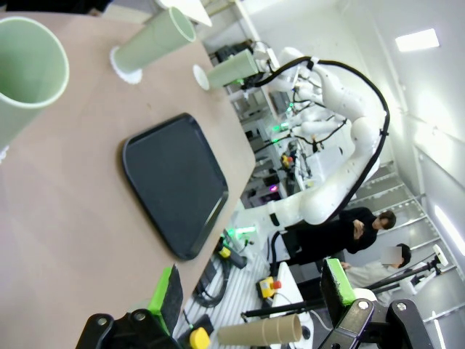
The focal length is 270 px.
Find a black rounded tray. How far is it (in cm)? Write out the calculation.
Pixel: (174, 182)
Edges: (151, 128), (206, 239)
Size in pixels = √((206 - 151)² + (239 - 128)²) = 124 px
Actual size ≈ 26.6 cm
Distance from the camera = focal length × actual size / size in pixels = 270 × 26.6 / 124 = 57.9 cm
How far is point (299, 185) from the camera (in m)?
2.394
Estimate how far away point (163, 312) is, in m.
0.099
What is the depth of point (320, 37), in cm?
431.5
